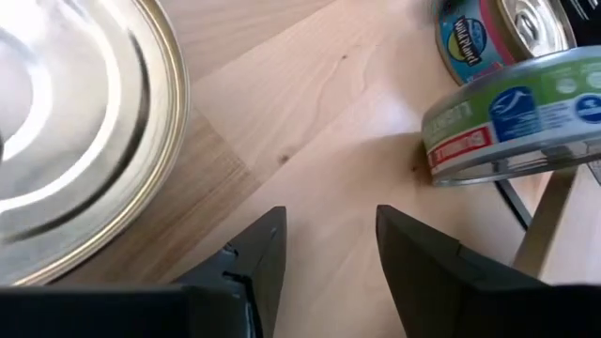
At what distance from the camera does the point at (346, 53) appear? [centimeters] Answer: Measured from the camera, the point at (346, 53) is 16.1 cm away.
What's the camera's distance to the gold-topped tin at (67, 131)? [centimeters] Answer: From the viewpoint of this photo, the gold-topped tin at (67, 131) is 9.2 cm away.
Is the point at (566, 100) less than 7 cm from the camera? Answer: Nope.
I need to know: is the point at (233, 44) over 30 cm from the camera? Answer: Nope.
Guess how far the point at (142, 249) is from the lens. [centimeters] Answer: From where the picture was taken, the point at (142, 249) is about 9.6 cm away.
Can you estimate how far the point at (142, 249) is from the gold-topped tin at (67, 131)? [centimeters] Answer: Taking depth into account, the gold-topped tin at (67, 131) and the point at (142, 249) are 4.2 cm apart.
